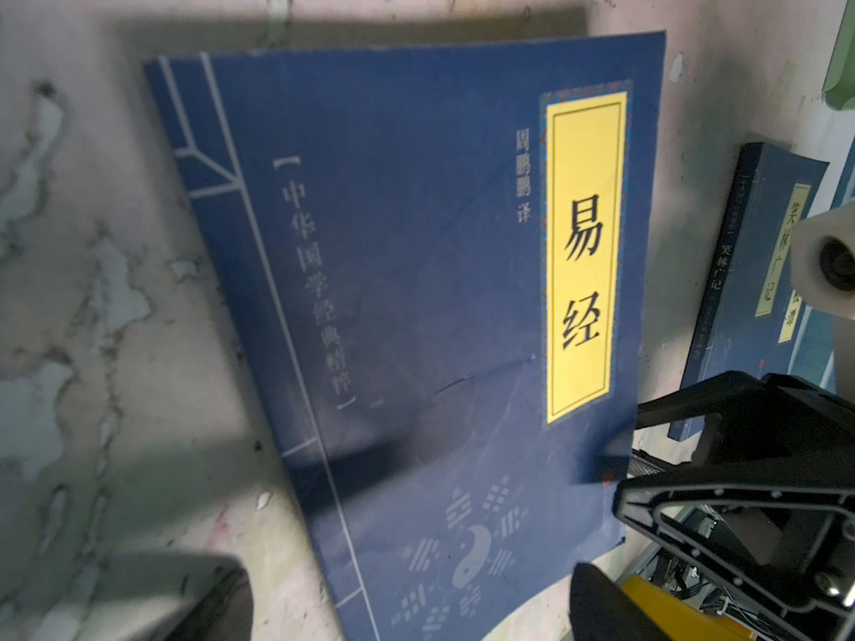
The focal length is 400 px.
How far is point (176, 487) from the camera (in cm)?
8.0
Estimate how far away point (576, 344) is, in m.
0.125
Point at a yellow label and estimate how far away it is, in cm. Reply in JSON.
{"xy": [583, 122], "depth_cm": 9.9}
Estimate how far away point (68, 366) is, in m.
0.064
